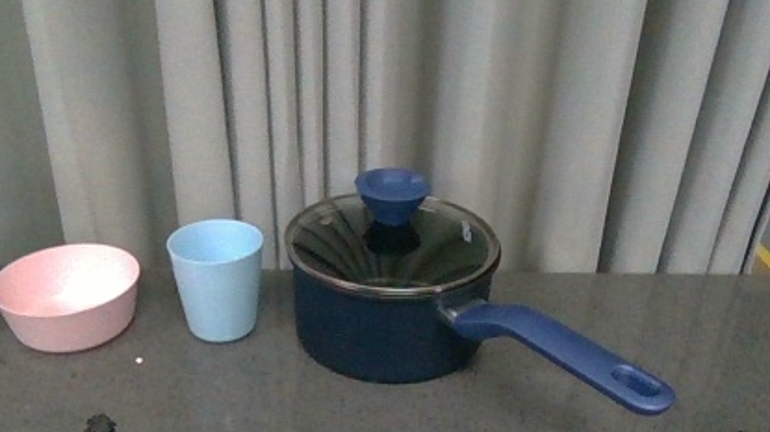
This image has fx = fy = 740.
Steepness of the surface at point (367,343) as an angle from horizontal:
86 deg
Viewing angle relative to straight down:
66 deg
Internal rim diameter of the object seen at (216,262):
80 mm
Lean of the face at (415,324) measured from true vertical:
4 deg
